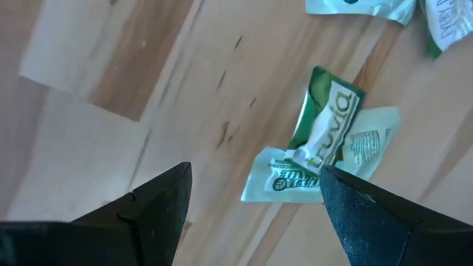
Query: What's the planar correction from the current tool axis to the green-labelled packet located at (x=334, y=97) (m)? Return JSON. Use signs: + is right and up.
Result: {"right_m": 0.037, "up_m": 0.033}
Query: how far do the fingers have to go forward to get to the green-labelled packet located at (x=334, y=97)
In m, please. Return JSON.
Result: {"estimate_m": 0.021}
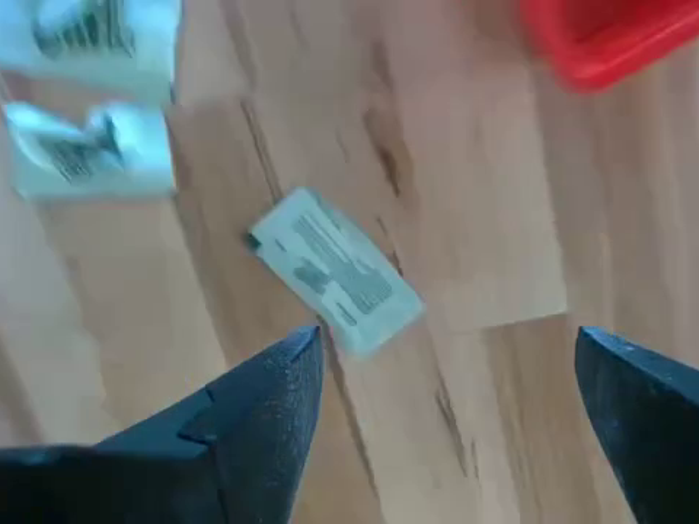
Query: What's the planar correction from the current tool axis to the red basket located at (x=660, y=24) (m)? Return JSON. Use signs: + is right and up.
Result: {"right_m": 0.043, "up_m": 0.069}
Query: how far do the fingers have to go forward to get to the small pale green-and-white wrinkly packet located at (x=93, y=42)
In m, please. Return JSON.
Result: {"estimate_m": 0.081}
